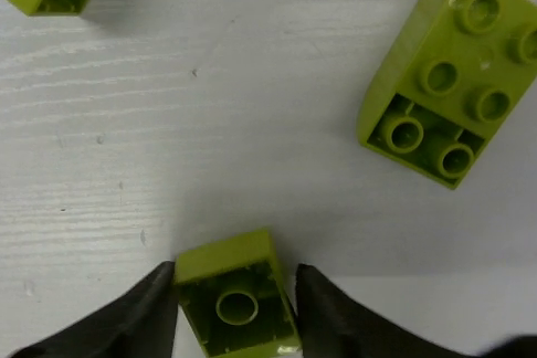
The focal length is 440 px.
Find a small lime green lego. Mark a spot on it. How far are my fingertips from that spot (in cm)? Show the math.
Where the fingertips would meet: pixel (237, 273), depth ~ 14.9 cm
Small lime green lego: pixel (475, 42), depth ~ 10.3 cm
Forward = object depth - fingertip depth = 10.3 - 14.9 = -4.6 cm
Right of the fingertips ~ 5.7 cm
Down from the fingertips ~ -6.1 cm
Straight-line distance = sqrt(forward**2 + right**2 + down**2) = sqrt((-4.6)**2 + 5.7**2 + (-6.1)**2) = 9.5 cm
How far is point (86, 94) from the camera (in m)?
0.13
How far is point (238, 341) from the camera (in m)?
0.14
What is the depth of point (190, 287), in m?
0.14
